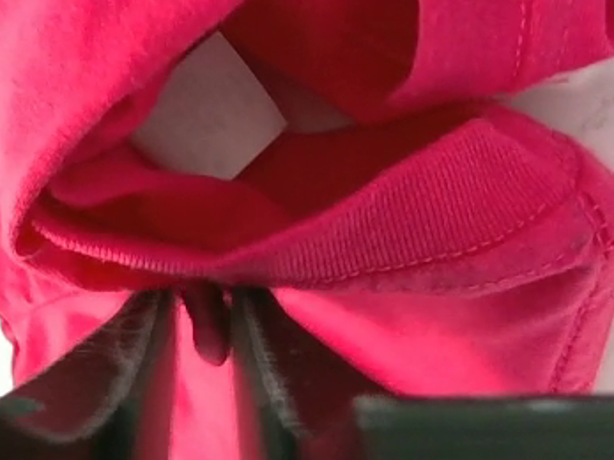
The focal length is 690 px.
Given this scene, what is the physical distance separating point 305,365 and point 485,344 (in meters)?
0.062

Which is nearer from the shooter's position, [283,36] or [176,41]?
[176,41]

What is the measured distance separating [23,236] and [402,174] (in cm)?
6.7

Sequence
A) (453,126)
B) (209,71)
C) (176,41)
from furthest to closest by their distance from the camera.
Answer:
1. (209,71)
2. (453,126)
3. (176,41)

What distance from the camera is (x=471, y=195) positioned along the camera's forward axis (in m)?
0.120

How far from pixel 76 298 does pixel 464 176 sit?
0.170 m

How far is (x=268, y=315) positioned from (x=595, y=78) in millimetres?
71

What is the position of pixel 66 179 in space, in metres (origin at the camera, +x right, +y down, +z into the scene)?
(-0.042, -0.009, 0.118)

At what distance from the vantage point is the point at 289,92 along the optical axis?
15.3cm

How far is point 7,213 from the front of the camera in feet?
0.370

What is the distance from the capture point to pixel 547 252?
0.119 m

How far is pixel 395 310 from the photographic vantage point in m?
0.146

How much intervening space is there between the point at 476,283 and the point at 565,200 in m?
0.020

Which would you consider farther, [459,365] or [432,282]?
[459,365]

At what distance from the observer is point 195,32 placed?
106 millimetres

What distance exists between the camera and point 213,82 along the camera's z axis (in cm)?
15.4

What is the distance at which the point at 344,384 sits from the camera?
0.085 metres

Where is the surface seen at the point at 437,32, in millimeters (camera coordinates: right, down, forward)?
(20, -31, 109)

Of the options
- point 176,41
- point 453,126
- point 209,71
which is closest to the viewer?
point 176,41

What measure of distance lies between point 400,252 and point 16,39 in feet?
0.238

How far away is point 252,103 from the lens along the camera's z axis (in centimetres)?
15.5

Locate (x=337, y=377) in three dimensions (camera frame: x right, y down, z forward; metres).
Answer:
(0.003, 0.018, 0.087)
